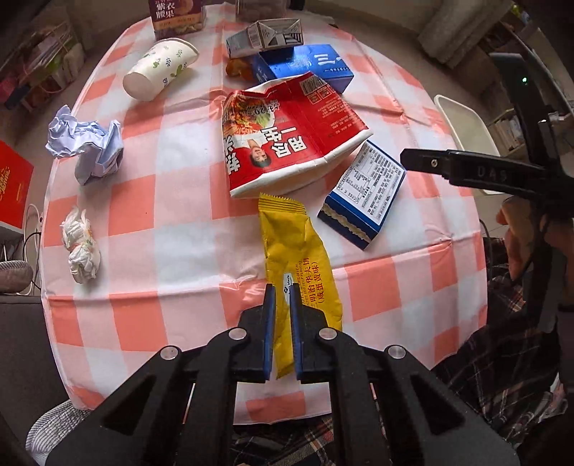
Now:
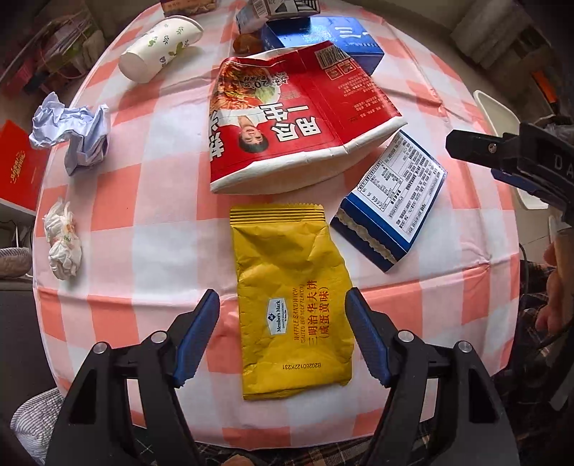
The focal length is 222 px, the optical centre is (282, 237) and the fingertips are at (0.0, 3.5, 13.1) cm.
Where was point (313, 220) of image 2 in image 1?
[301, 213]
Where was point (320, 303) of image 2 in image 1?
[314, 274]
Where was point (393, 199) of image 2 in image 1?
[364, 193]
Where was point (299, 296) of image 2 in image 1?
[299, 271]
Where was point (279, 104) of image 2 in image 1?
[275, 127]
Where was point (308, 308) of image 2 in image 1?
[307, 280]
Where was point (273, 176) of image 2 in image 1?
[276, 183]
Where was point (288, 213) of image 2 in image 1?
[288, 205]
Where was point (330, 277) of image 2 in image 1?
[317, 254]
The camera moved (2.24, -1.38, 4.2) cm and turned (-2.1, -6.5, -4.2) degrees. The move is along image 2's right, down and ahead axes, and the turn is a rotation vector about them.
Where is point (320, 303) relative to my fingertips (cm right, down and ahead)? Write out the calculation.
In image 1: (314, 274)
Lens distortion: small
Without the rotation = (314, 274) rotated by (2.1, 6.5, 4.2) degrees = (337, 270)
Disparity in y = 270 - 303 = -33 px
Pixels from centre = 270 - 237 = 33 px
Depth = (focal length × move down - pixels from centre × move ahead) / disparity = (222 × (-1.38) - 33 × 4.2) / (-33) = (-306.36 - 138.6) / (-33) = -444.96 / (-33) = 13.5 cm
Right of the camera ≈ 2.4 cm
Down from the camera ≈ 4.2 cm
Offset = (right, down, depth) - fingertips = (2.4, 4.2, 13.5) - (0.0, 3.5, 13.1) = (2.4, 0.7, 0.4) cm
Between the fingers? maybe
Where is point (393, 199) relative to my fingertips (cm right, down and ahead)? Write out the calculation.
In image 1: (364, 193)
Lens distortion: too large to triangulate
Depth ≈ 13.8 cm
Right of the camera ≈ 7.7 cm
Down from the camera ≈ -2.7 cm
Offset = (right, down, depth) - fingertips = (7.7, -2.7, 13.8) - (0.0, 3.5, 13.1) = (7.7, -6.2, 0.7) cm
Between the fingers? no
